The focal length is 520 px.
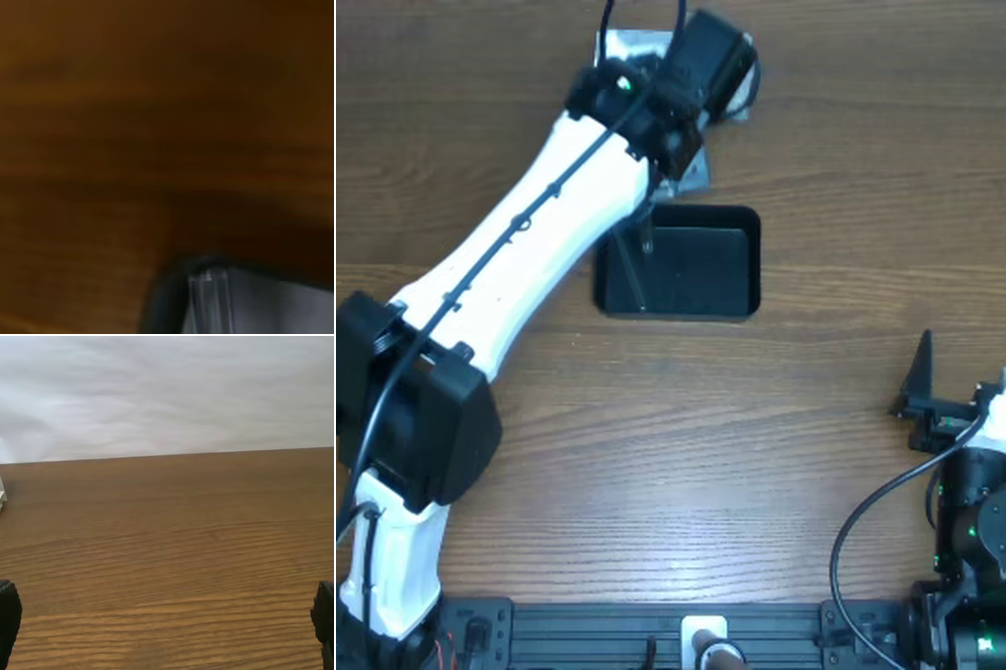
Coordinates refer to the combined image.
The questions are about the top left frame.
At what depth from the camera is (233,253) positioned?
0.762 ft

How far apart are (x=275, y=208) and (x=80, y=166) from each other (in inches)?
3.60

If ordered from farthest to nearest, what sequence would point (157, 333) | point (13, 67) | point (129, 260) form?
point (13, 67)
point (129, 260)
point (157, 333)

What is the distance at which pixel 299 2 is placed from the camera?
0.24 m

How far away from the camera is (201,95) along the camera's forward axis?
244mm

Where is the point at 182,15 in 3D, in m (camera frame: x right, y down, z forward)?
(0.008, -0.070, 0.250)

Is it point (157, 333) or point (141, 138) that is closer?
point (157, 333)

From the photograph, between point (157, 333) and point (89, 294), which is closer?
point (157, 333)

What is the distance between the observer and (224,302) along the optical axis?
229 millimetres

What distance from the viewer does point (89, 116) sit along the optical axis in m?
0.25

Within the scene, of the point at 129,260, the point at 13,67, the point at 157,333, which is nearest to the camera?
the point at 157,333

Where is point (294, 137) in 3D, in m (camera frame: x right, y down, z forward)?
(0.058, -0.014, 0.232)

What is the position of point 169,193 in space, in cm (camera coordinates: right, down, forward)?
(0.2, 1.2, 24.2)

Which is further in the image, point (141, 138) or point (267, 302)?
point (141, 138)

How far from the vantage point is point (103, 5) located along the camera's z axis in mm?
259

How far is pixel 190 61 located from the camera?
0.810ft

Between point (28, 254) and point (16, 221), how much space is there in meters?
0.02

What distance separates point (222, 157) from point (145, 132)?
3.7 centimetres

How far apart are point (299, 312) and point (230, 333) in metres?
0.03

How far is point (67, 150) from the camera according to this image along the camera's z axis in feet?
0.83

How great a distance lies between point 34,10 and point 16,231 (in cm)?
10.4

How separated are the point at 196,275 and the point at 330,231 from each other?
0.06m

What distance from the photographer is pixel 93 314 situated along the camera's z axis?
24.4 centimetres
